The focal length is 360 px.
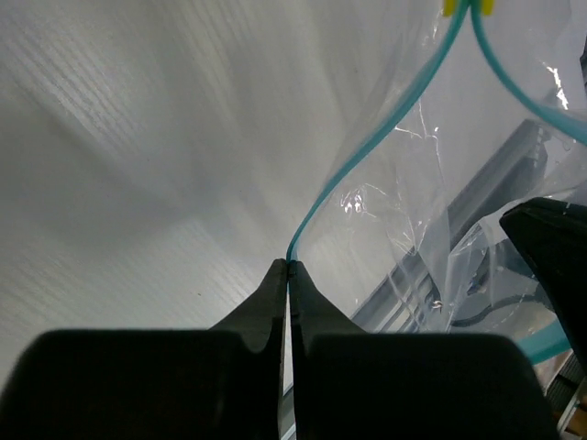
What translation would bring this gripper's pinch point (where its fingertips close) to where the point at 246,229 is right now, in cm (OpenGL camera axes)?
(-2.4, 1.6, -4.0)

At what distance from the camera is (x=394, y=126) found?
0.24 metres

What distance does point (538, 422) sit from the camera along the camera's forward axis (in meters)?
0.03

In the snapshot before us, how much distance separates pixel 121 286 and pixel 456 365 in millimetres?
155

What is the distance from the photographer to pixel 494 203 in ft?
1.30

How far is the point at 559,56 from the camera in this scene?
38.3cm

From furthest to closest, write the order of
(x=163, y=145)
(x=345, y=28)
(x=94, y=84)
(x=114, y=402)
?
(x=345, y=28)
(x=163, y=145)
(x=94, y=84)
(x=114, y=402)

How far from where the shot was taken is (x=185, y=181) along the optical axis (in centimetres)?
15.8

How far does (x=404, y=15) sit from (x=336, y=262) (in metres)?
0.16

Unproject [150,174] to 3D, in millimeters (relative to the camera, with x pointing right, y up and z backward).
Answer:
(-60, 20, -147)

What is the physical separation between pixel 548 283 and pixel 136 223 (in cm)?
16.0

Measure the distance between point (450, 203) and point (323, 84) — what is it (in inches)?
7.97

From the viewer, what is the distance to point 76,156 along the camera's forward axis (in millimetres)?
128

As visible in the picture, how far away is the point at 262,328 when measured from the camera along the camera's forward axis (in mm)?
78

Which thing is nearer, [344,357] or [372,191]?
[344,357]

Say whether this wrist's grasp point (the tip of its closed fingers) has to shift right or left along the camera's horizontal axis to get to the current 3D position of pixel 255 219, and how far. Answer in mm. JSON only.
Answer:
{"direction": "left", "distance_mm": 19}

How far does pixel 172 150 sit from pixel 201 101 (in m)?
0.02

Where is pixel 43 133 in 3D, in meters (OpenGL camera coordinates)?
(-0.085, 0.030, -0.119)

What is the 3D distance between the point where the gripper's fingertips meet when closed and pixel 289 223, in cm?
6.2

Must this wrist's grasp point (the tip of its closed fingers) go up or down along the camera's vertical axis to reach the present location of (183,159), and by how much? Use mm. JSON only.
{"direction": "up", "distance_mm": 47}

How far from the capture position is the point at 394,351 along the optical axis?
0.03 metres

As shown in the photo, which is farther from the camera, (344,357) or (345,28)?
(345,28)

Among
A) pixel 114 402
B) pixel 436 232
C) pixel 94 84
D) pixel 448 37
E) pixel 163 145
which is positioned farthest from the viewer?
pixel 436 232

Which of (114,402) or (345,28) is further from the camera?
(345,28)

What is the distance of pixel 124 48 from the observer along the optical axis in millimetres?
126

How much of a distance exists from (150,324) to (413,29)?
0.23 metres

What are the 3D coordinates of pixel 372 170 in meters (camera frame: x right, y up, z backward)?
(0.053, 0.036, -0.244)
